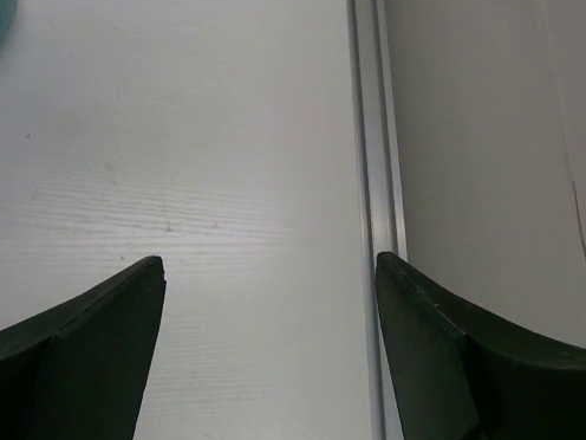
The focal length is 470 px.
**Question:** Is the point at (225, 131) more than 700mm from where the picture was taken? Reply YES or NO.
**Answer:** NO

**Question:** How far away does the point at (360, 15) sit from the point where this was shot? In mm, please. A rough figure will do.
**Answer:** about 511mm

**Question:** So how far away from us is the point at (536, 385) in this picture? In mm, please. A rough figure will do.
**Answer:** about 54mm

